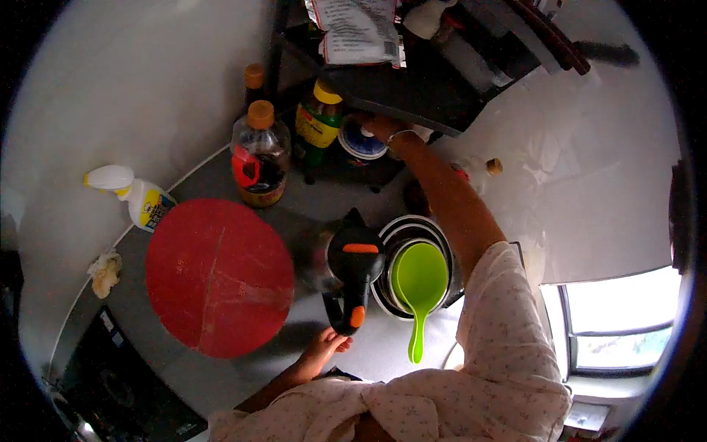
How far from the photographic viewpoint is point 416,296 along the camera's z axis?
1.753 ft

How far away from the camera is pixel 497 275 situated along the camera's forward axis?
8.08 inches

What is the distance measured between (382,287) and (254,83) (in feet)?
1.616

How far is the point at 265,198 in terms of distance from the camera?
43.6cm

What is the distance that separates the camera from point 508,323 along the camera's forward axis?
166mm

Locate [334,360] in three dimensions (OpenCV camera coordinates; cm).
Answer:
(-2.4, 36.4, 49.5)

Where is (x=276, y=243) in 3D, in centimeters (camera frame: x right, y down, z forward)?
(-11.7, 4.5, 38.2)

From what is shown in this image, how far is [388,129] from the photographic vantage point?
371 mm

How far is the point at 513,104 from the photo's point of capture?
650 mm

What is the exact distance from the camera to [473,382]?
5.98 inches

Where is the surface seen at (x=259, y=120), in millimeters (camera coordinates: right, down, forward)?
(-107, -123, 255)

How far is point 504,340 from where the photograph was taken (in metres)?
0.157

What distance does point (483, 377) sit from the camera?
0.148 m
